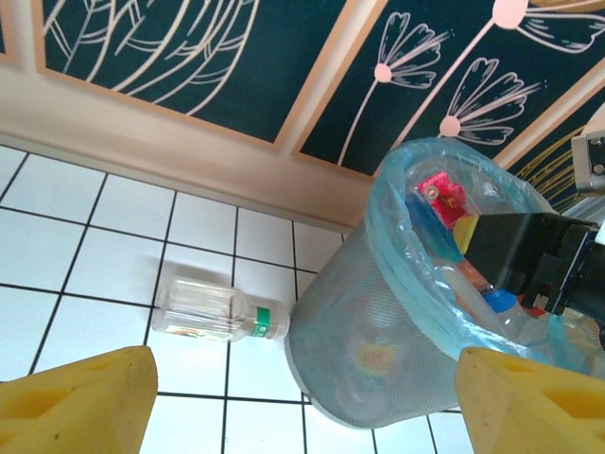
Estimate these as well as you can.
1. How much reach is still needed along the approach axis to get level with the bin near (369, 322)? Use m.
0.197m
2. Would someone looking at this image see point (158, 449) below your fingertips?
yes
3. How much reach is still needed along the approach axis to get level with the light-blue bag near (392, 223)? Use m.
0.198m
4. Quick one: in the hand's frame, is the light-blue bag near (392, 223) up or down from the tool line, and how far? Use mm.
down: 55mm
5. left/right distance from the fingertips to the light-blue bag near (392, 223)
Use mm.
right: 70mm
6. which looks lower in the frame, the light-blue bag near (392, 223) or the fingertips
the fingertips
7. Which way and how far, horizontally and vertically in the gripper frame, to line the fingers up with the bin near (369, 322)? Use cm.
right: 5.9cm, then down: 15.3cm
